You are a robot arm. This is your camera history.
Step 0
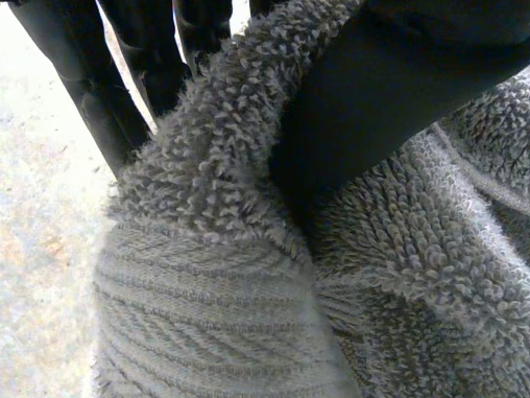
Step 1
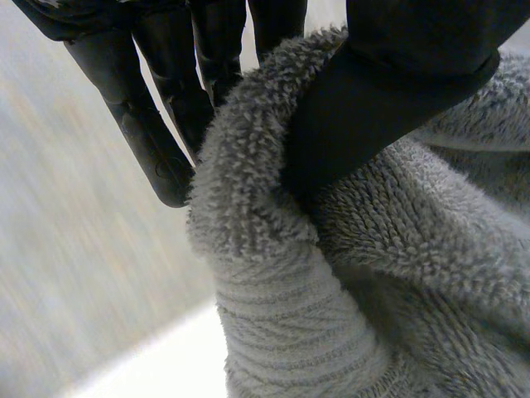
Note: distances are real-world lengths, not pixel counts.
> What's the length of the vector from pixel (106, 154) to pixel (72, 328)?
~30 cm
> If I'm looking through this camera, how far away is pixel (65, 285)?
~53 cm
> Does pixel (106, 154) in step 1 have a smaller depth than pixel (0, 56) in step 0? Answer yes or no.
yes
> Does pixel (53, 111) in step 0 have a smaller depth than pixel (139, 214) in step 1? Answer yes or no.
no
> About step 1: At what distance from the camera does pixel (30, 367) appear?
~52 cm
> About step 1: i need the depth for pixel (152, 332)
~58 cm
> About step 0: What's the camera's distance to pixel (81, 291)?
~65 cm
